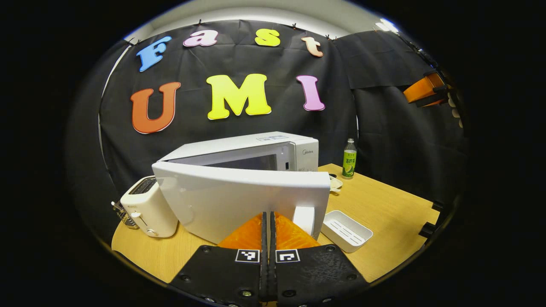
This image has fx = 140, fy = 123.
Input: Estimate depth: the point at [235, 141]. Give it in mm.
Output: 386 millimetres.
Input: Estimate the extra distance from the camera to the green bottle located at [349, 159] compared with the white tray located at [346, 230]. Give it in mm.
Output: 255 millimetres.
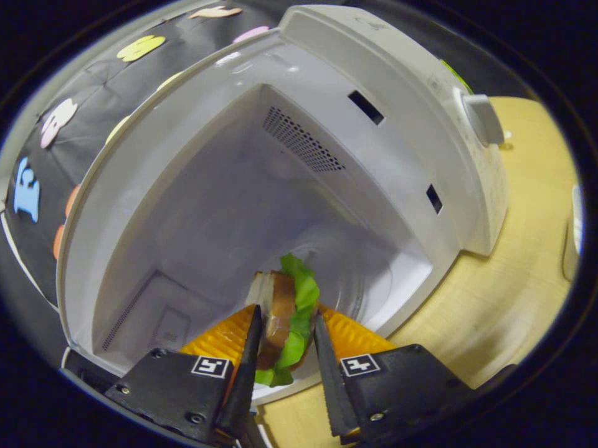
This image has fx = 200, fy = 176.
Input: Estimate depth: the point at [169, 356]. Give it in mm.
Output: 48 millimetres.
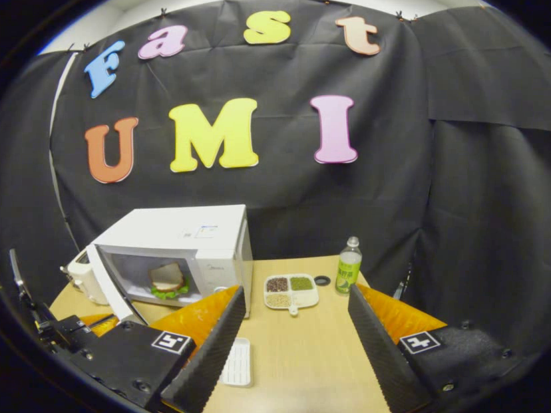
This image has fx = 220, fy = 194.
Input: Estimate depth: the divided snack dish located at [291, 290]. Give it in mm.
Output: 603 millimetres.
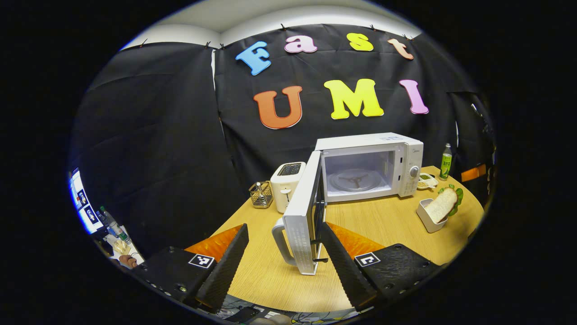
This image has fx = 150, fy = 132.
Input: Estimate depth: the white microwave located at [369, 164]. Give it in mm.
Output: 640 millimetres.
